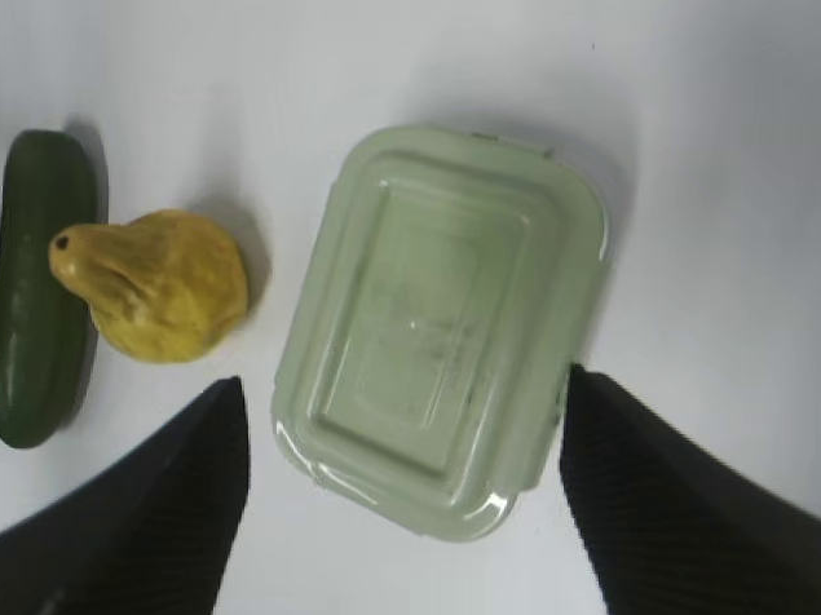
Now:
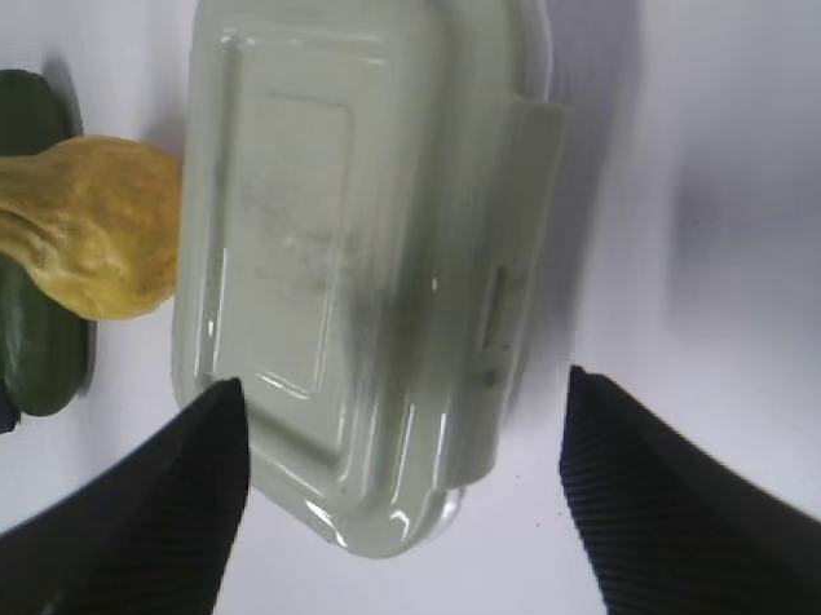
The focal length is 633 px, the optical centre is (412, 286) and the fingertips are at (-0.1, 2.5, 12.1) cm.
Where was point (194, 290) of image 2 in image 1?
[316, 352]
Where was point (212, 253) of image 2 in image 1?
[341, 327]
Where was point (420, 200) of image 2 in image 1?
[529, 309]
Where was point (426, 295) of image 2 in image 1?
[525, 367]
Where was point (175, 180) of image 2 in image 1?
[236, 251]
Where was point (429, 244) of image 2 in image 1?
[531, 336]
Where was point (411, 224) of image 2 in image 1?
[520, 323]
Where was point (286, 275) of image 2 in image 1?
[407, 347]
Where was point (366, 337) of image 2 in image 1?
[477, 392]
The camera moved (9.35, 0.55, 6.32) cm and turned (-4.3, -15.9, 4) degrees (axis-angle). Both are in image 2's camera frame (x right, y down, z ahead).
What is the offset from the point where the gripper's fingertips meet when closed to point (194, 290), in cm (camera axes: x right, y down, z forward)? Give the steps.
Match in image 1: (316, 352)
Lens distortion: small
With the camera's turn undone = (316, 352) rotated by (4.3, 15.9, -4) degrees = (496, 304)
Parallax in x = 496 - 194 = 302 px
Pixels from centre = 496 - 412 = 84 px
Depth = (focal length * move right - pixels from centre * move ahead) / parallax = (633 * 9.35 - 84 * 6.32) / 302 = (5918.55 - 530.88) / 302 = 5387.67 / 302 = 17.8 cm
Right of the camera = (x - centre x) * depth / focal length = (194 - 412) * 17.8 / 633 = -6.1 cm
Down from the camera = (y - centre y) * depth / focal length = (290 - 286) * 17.8 / 633 = 0.1 cm
Offset = (right, down, depth) - fingertips = (-6.1, 0.1, 17.8) - (-0.1, 2.5, 12.1) = (-6.0, -2.4, 5.7) cm
If I closed now, would that point be between the fingertips? no
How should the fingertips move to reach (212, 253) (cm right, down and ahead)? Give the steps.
Match in image 1: (341, 327)
Lens distortion: small
With the camera's turn undone = (341, 327) rotated by (4.3, 15.9, -4) degrees = (519, 278)
Parallax in x = 519 - 212 = 307 px
Pixels from centre = 519 - 412 = 107 px
Depth = (focal length * move right - pixels from centre * move ahead) / parallax = (633 * 9.35 - 107 * 6.32) / 307 = (5918.55 - 676.24) / 307 = 5242.31 / 307 = 17.1 cm
Right of the camera = (x - centre x) * depth / focal length = (212 - 412) * 17.1 / 633 = -5.4 cm
Down from the camera = (y - centre y) * depth / focal length = (253 - 286) * 17.1 / 633 = -0.9 cm
Offset = (right, down, depth) - fingertips = (-5.4, -0.9, 17.1) - (-0.1, 2.5, 12.1) = (-5.3, -3.4, 5.0) cm
If I closed now, would that point be between the fingertips? no
